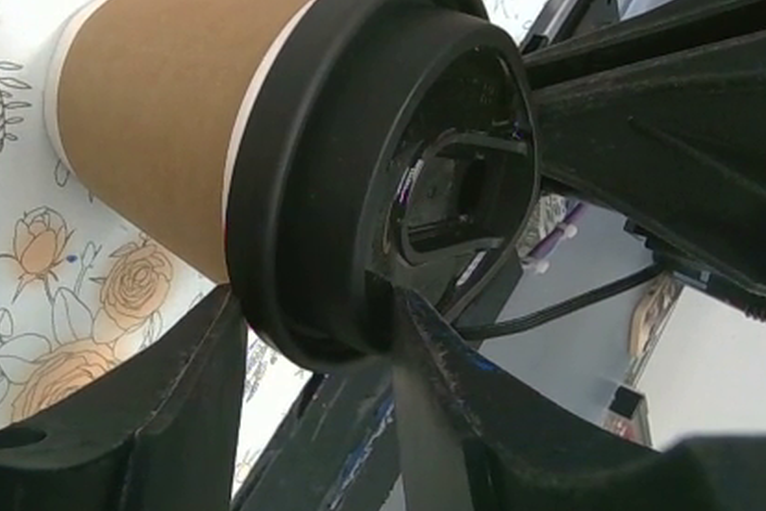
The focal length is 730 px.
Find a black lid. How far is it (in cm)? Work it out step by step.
Location: (385, 169)
Endpoints: (261, 334), (486, 21)
Size in the image = sqrt((486 - 261)^2 + (334 - 21)^2) = 385 px
Physical size: about 7.1 cm
Distance from the camera = focal length * physical size / size in the image = 730 * 7.1 / 385 = 13.5 cm
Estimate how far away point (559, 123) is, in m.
0.165
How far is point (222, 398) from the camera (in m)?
0.101
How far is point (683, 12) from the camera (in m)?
0.164
